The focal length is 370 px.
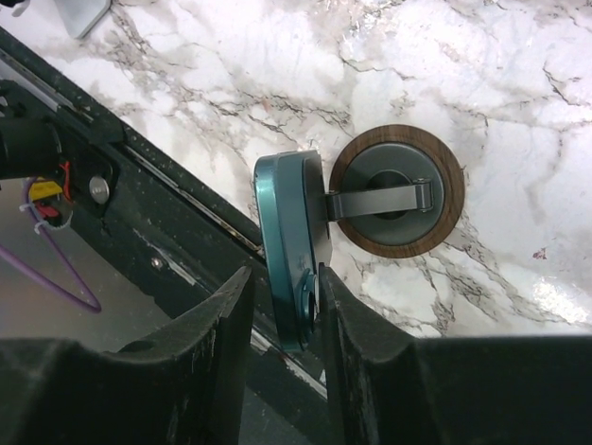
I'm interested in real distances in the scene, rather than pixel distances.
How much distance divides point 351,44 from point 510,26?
0.317 feet

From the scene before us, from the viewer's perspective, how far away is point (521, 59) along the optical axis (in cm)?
21.3

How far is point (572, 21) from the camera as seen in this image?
7.86 inches

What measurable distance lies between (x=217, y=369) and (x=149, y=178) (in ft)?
1.07

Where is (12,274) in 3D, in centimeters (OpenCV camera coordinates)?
(-40.1, 7.3, 52.5)

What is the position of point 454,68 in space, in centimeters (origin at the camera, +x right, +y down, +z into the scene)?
(9.9, -9.6, 23.0)

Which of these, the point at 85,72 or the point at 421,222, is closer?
the point at 421,222

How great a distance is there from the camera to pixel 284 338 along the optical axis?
130mm

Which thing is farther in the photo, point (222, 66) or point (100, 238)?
point (100, 238)

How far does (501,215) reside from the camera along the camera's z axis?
23.5 cm

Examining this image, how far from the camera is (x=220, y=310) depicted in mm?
98

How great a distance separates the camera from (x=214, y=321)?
0.09 meters

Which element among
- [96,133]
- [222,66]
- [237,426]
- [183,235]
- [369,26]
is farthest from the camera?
[96,133]

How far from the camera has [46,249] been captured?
0.47m

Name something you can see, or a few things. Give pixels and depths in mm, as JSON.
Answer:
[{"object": "white marbled worktop", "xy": [526, 111], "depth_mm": 217}]

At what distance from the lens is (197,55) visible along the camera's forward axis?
0.31m

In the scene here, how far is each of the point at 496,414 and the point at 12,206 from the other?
602 mm
